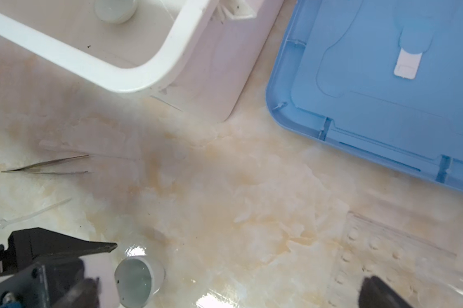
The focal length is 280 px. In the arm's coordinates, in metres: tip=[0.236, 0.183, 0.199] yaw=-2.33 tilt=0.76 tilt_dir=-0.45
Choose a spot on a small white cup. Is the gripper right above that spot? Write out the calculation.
Small white cup: pixel (138, 271)
Where the gripper would land: (280, 238)
Error right in the image ≈ -0.135 m
Error up in the image ≈ -0.028 m
Image right, in the arm's axes = (cos(yaw), sin(yaw)) = (cos(-2.33), sin(-2.33)) = (-0.688, -0.725)
Image up, in the arm's axes = (-sin(yaw), cos(yaw)) = (0.725, -0.688)
Move = error right × image right + error up × image up = -0.135 × (-0.688, -0.725) + (-0.028) × (0.725, -0.688) = (0.073, 0.117) m
New position = tip + move = (0.236, 0.183) + (0.073, 0.117) = (0.309, 0.300) m
Length of the move = √(0.073² + 0.117²) = 0.138 m
Lined up (within 0.02 m)? 0.138 ≥ 0.02, so no
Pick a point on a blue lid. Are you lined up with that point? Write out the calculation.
Blue lid: pixel (433, 65)
Where the gripper would land: (280, 238)
Error right in the image ≈ 0.152 m
Error up in the image ≈ 0.150 m
Image right, in the arm's axes = (cos(yaw), sin(yaw)) = (cos(-2.33), sin(-2.33)) = (-0.688, -0.725)
Image up, in the arm's axes = (-sin(yaw), cos(yaw)) = (0.725, -0.688)
Move = error right × image right + error up × image up = 0.152 × (-0.688, -0.725) + 0.150 × (0.725, -0.688) = (0.004, -0.213) m
New position = tip + move = (0.236, 0.183) + (0.004, -0.213) = (0.240, -0.030) m
Length of the move = √(0.004² + (-0.213)²) = 0.213 m
Lined up (within 0.02 m)? 0.213 ≥ 0.02, so no
